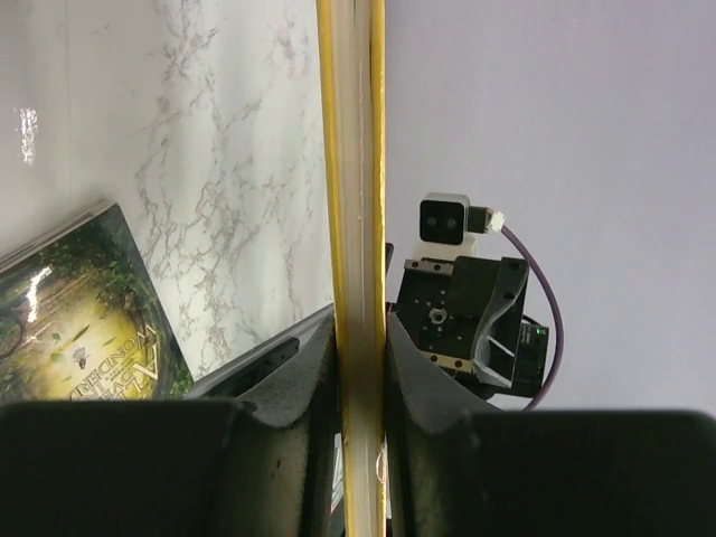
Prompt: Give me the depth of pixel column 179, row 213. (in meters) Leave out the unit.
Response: 0.401

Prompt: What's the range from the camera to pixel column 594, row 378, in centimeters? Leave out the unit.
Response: 74.4

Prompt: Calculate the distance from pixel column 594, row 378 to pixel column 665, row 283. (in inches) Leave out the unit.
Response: 7.6

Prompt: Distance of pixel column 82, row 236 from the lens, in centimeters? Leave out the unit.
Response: 29.9

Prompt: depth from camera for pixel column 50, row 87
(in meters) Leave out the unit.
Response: 0.274

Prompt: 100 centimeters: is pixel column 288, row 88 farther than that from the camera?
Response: no

